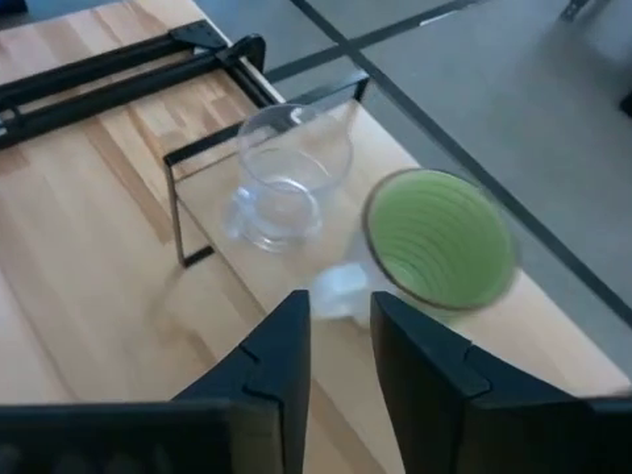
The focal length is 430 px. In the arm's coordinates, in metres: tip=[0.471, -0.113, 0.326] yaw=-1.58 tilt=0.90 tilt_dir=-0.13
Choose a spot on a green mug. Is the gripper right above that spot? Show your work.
Green mug: pixel (437, 237)
Where the gripper would land: (265, 436)
Error right in the image ≈ 0.083 m
Error up in the image ≈ 0.091 m
Image right, in the arm's axes = (cos(yaw), sin(yaw)) = (cos(-1.58), sin(-1.58)) = (-0.009, -1.000)
Image up, in the arm's axes = (-sin(yaw), cos(yaw)) = (1.000, -0.009)
Move = error right × image right + error up × image up = 0.083 × (-0.009, -1.000) + 0.091 × (1.000, -0.009) = (0.090, -0.084) m
Target = tip + move = (0.471, -0.113) + (0.090, -0.084) = (0.561, -0.197) m
Length of the move = √(0.090² + (-0.084)²) = 0.123 m
Lined up (within 0.02 m)? 0.123 ≥ 0.02, so no
